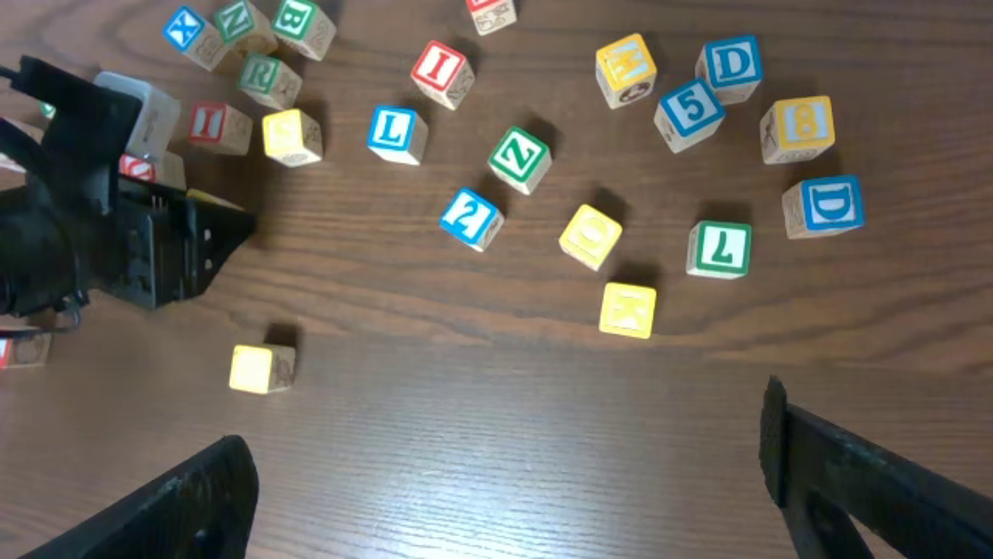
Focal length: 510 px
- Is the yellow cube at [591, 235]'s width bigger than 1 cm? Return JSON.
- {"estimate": true}
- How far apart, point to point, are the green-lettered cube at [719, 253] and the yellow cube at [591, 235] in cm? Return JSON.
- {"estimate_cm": 8}
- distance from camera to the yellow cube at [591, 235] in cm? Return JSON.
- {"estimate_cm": 31}
